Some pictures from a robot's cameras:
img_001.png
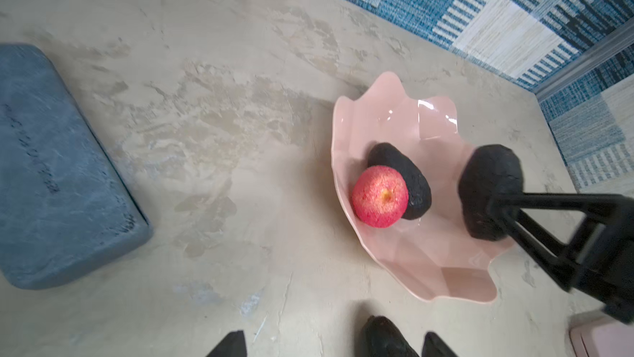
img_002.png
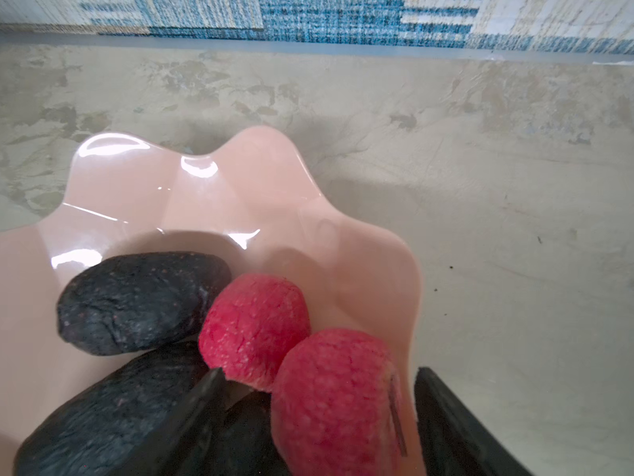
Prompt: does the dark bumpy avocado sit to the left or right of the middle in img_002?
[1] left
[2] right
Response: 1

